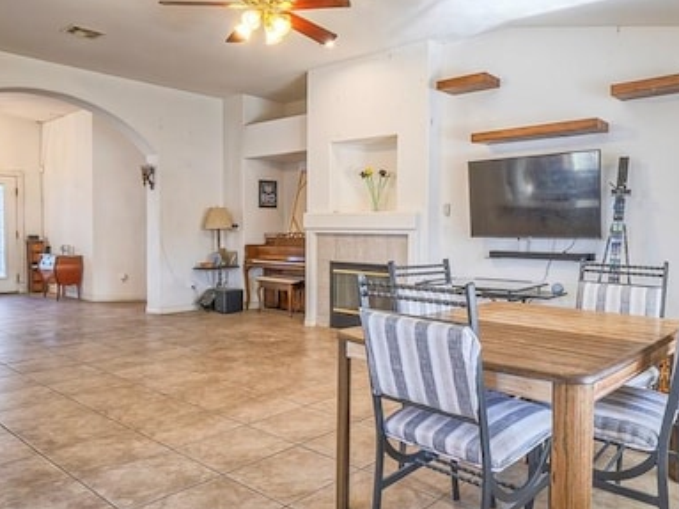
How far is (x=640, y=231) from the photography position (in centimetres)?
444

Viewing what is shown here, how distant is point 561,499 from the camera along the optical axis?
5.37ft

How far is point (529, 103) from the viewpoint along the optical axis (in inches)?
199

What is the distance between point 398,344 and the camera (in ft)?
6.01

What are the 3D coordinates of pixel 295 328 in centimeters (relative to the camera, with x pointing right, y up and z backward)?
(-48, -85, -662)

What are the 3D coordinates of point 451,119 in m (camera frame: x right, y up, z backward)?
(1.15, 1.37, -5.64)

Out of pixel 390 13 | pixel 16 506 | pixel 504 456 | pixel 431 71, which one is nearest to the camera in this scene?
pixel 504 456

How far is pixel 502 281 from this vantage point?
5.10 meters

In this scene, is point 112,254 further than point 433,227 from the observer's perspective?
Yes

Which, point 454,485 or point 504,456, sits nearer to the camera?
point 504,456

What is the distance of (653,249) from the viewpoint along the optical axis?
14.4ft

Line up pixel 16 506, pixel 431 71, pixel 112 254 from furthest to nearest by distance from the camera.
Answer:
pixel 112 254
pixel 431 71
pixel 16 506

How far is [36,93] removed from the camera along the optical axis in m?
6.85

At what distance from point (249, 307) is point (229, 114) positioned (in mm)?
2772

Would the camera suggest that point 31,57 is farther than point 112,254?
No

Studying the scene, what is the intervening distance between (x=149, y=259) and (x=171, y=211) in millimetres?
705

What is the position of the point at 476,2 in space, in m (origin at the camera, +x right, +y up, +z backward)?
(1.08, 1.98, -4.31)

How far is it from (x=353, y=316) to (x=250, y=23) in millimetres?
3528

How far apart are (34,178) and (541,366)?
35.6ft

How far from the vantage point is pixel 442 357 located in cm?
171

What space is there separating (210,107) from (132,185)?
2173mm

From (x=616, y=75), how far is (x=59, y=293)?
866cm

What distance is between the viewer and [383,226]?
19.3ft
